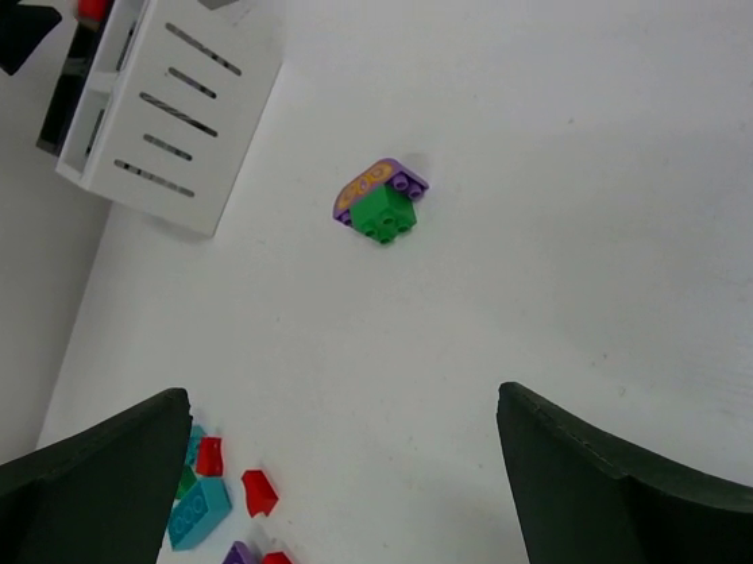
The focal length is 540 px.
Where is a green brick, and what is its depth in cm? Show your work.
Pixel: (383, 215)
Edge pixels: (361, 231), (408, 198)
Apparent span = √((408 - 361)² + (231 - 198)²) = 57 px
Real span ≈ 3.9 cm
Depth = focal length × real span / apparent span = 540 × 3.9 / 57 = 36.9 cm
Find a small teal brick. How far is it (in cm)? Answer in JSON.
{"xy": [204, 506], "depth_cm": 42.9}
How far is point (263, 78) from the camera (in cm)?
52.0
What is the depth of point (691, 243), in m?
0.25
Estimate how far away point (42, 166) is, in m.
0.72
